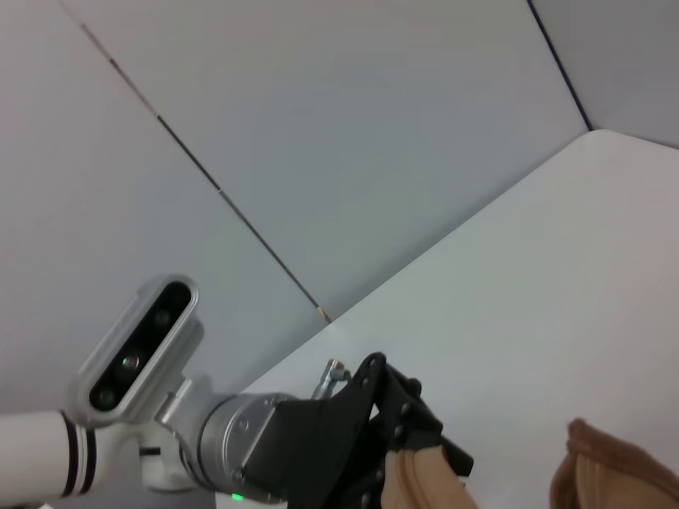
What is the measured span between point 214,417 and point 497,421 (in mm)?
274

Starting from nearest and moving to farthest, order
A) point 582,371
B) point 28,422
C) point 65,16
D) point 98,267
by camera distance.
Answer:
1. point 28,422
2. point 582,371
3. point 65,16
4. point 98,267

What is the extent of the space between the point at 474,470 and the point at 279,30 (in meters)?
0.47

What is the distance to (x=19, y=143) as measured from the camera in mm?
646

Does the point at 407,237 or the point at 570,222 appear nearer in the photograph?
the point at 570,222

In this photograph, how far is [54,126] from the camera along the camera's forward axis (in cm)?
64.9

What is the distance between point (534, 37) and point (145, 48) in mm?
430

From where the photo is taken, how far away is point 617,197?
0.66m

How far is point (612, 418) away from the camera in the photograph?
467 millimetres

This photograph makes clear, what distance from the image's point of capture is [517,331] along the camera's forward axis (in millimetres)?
594

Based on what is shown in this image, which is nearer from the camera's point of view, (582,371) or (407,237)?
(582,371)

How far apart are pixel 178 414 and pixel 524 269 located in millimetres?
417

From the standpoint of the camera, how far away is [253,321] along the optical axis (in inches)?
30.91

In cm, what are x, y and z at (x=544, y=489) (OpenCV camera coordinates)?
(13.9, 16.4, 45.6)

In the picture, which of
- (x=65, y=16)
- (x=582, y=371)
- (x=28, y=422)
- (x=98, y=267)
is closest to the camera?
(x=28, y=422)

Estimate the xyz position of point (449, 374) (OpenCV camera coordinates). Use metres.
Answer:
(0.096, 0.112, 0.604)

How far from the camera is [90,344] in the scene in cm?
73.5

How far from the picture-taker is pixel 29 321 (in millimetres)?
710

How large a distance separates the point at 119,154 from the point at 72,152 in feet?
0.15

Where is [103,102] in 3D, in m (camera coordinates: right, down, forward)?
(-0.245, -0.155, 0.653)

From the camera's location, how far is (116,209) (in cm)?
69.3

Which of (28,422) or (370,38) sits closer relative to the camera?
(28,422)

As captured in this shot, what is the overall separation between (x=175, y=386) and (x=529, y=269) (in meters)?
0.41
